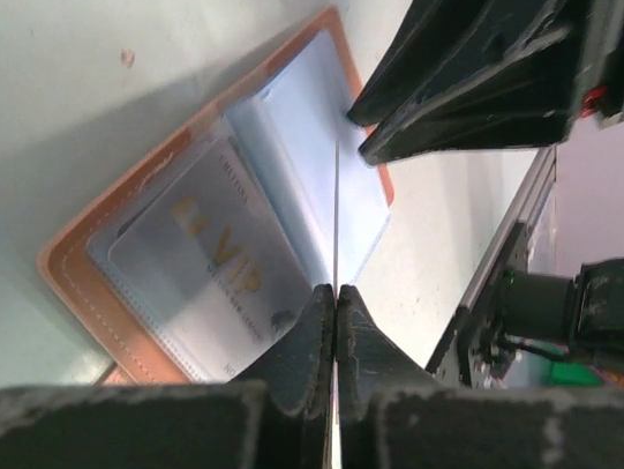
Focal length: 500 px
Q: Who's farther from the camera here, the surface at column 9, row 225 or the surface at column 389, row 305? Reply in plain English.
A: The surface at column 389, row 305 is farther.
Q: I want to know how far the surface at column 123, row 142 is from the camera. Roughly is fine. Reply in plain English.
A: Estimated at 0.14 metres.
Q: Does the camera see the surface at column 411, row 293 from a shorter distance than the surface at column 312, row 119?
A: No
Q: Estimate depth: the surface at column 398, row 142. Roughly is fine. Reply in plain English.
A: I'd say 0.19 metres.
Q: From the surface at column 398, row 49, how far is the surface at column 398, row 142? Roughly is fine. Reply in plain English.
A: I'd say 0.03 metres.
Q: If you stretched a string from the surface at column 9, row 225 straight to the surface at column 411, row 293, how long would it be? Roughly is fine. Reply in plain English.
A: Looks like 0.24 metres.
